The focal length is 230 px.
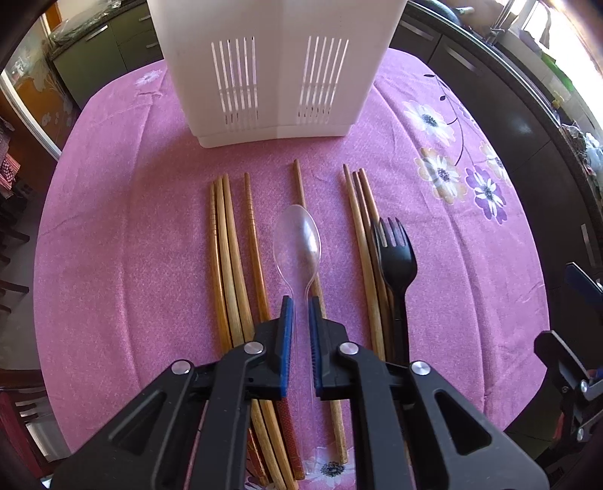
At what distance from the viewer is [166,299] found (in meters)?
0.138

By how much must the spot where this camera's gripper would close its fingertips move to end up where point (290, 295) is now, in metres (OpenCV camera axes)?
(-0.006, -0.004, 0.016)

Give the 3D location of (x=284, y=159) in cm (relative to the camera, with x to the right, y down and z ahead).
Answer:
(-1.2, -7.1, 17.8)

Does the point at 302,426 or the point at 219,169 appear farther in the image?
the point at 219,169

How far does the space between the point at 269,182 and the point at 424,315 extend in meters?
0.154

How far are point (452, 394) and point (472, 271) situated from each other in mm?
157

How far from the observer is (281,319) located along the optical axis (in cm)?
10.2

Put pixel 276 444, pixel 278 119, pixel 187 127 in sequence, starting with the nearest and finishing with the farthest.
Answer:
1. pixel 276 444
2. pixel 278 119
3. pixel 187 127

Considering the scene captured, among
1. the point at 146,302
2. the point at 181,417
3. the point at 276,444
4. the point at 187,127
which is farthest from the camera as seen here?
the point at 187,127

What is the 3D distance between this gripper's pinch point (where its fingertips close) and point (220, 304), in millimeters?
51

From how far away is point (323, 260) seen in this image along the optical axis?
156 millimetres

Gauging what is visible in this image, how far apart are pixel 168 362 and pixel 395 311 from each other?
160 millimetres

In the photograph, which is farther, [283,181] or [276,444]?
[283,181]

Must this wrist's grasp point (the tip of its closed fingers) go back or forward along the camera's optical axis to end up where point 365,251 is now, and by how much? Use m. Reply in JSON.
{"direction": "forward", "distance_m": 0.028}

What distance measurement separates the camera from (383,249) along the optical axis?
0.496 feet

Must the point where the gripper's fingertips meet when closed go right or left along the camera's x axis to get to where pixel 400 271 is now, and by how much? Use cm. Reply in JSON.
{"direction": "right", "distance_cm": 6.8}

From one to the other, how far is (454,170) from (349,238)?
15.2 cm

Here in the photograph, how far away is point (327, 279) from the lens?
152mm

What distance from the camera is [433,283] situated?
15.8 cm

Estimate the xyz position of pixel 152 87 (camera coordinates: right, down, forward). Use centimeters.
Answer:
(-19.4, -21.0, 20.3)

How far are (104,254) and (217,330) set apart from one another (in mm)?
117

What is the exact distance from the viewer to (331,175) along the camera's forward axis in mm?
177

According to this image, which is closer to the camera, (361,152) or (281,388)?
(281,388)

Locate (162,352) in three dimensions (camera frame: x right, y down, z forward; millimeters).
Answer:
(-94, 72, 127)

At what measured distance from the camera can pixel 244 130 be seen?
0.525 ft

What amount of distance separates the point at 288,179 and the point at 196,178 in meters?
0.074

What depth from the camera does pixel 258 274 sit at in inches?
5.81
